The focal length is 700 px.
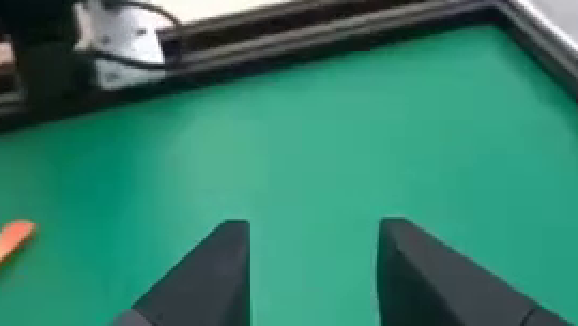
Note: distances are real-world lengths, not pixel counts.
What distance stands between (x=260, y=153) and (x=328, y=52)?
5.20 inches

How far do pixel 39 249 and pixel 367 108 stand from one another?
0.262 meters

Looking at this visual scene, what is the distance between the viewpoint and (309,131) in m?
0.523

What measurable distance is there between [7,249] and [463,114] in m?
0.336

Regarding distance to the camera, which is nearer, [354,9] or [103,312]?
[103,312]

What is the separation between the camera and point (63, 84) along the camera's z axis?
524 millimetres

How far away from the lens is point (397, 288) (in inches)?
3.75

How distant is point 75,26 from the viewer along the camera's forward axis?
501 millimetres

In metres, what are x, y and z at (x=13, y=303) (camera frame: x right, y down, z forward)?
(-0.164, 0.083, 0.408)

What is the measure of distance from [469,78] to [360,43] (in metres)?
0.095

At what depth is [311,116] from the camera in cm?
53.7

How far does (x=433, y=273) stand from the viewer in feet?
0.284

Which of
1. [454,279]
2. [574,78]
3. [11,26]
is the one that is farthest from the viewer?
[574,78]

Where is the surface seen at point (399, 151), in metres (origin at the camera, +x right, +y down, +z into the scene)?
(0.077, -0.009, 0.502)

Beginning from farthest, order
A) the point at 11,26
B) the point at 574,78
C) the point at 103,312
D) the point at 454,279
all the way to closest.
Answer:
the point at 574,78
the point at 11,26
the point at 103,312
the point at 454,279

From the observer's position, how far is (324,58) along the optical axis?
0.592m

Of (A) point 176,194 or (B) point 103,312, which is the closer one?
(B) point 103,312

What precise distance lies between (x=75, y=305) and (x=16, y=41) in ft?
0.662

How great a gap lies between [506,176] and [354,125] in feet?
0.375

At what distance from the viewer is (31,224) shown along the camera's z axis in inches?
17.59

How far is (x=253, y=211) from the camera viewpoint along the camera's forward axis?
0.462 metres

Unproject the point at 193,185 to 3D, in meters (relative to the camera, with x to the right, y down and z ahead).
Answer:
(-0.067, 0.015, 0.482)

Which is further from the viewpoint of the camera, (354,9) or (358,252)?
(354,9)
